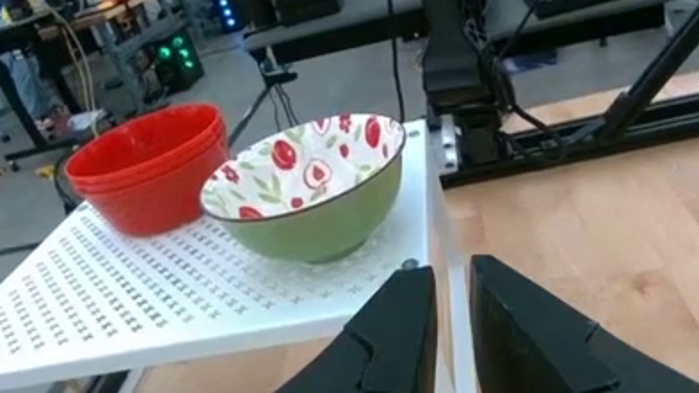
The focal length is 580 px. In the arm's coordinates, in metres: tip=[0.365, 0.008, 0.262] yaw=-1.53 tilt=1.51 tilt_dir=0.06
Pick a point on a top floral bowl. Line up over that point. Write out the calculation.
Top floral bowl: pixel (328, 159)
Going straight down, the gripper lands: below the picture
Offset right in the picture ≈ -0.075 m
Offset up in the picture ≈ 0.268 m
Picture right, in the arm's axes = (cos(yaw), sin(yaw)) = (cos(-1.53), sin(-1.53)) = (0.041, -0.999)
Picture up, in the arm's axes = (-sin(yaw), cos(yaw)) = (0.999, 0.041)
Move = offset right × picture right + offset up × picture up = -0.075 × (0.041, -0.999) + 0.268 × (0.999, 0.041) = (0.265, 0.086) m
Goal = tip + move = (0.365, 0.008) + (0.265, 0.086) = (0.630, 0.094) m
Length of the move = √(0.265² + 0.086²) = 0.279 m
Lined up before moving (within 0.02 m)? 0.279 ≥ 0.02, so no
